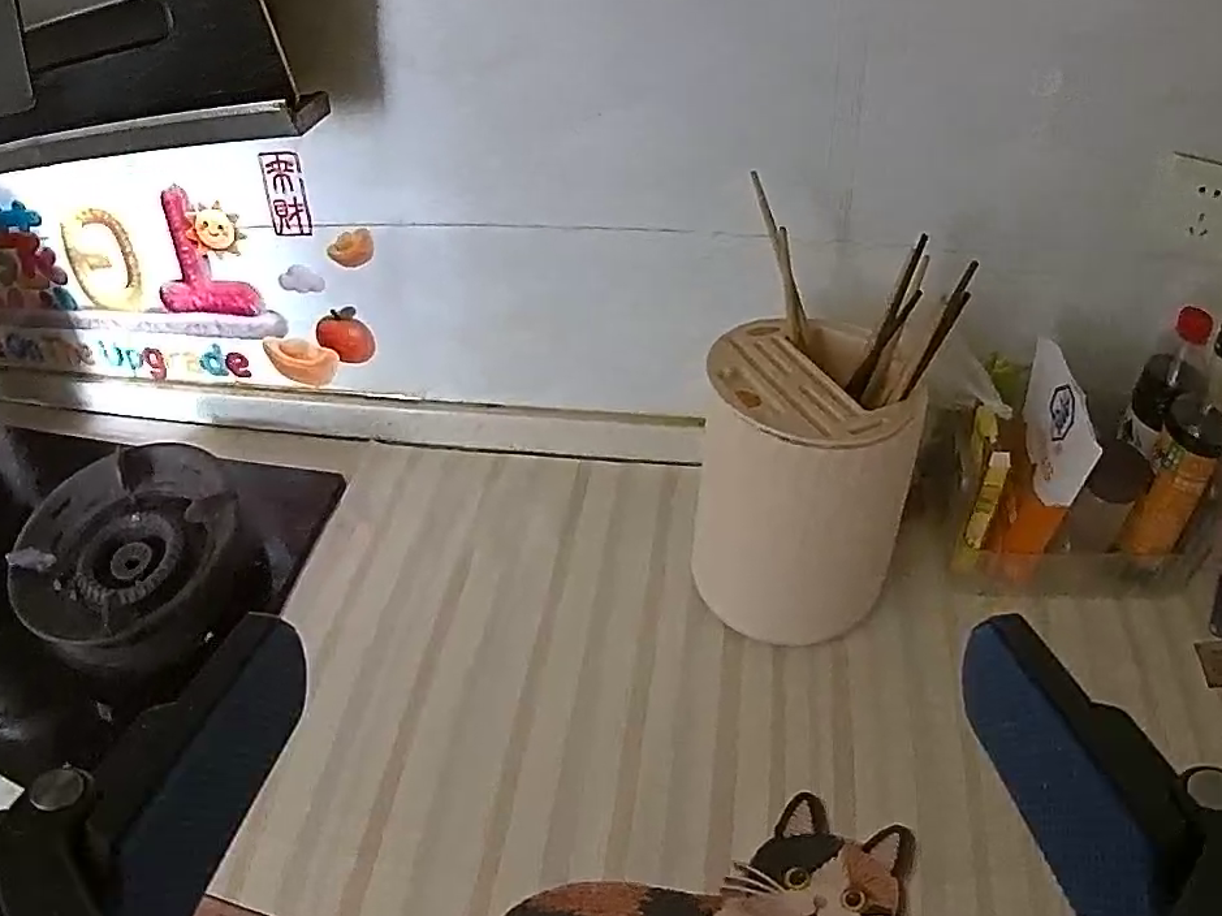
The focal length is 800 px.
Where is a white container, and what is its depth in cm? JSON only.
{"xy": [801, 509], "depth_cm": 48.6}
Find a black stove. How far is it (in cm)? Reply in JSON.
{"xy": [77, 579], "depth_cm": 56.2}
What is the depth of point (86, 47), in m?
0.449
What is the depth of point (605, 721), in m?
0.518
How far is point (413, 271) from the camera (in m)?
0.658
